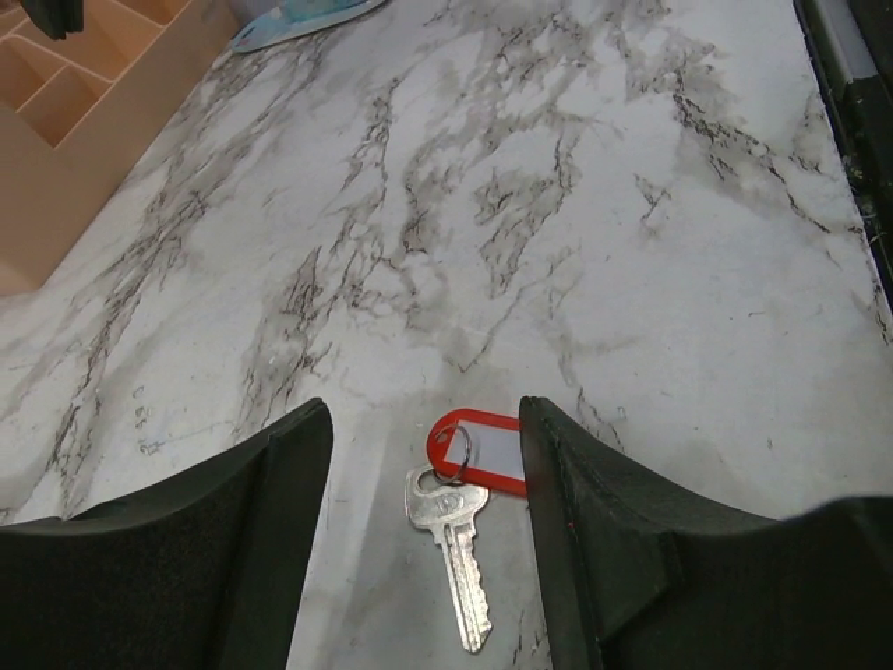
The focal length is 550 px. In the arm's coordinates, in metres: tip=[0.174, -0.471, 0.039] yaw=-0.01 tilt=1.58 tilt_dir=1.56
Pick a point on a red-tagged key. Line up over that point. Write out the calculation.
Red-tagged key: pixel (472, 443)
Going straight down, the gripper lands at: (452, 448)
Gap right in the picture ~ 0.006 m
Gap up in the picture ~ 0.001 m
Picture right, in the arm's axes = (cos(yaw), sin(yaw)) = (cos(-0.01), sin(-0.01)) = (1.000, -0.010)
Picture up, in the arm's axes = (-sin(yaw), cos(yaw)) = (0.010, 1.000)
Move = gap right * picture right + gap up * picture up = 0.006 * (1.000, -0.010) + 0.001 * (0.010, 1.000) = (0.006, 0.001) m
Goal = tip + move = (0.174, -0.471) + (0.006, 0.001) = (0.180, -0.470) m
Length of the move = sqrt(0.006**2 + 0.001**2) = 0.006 m
Already lined up (within 0.02 m)? 0.006 < 0.02, so yes
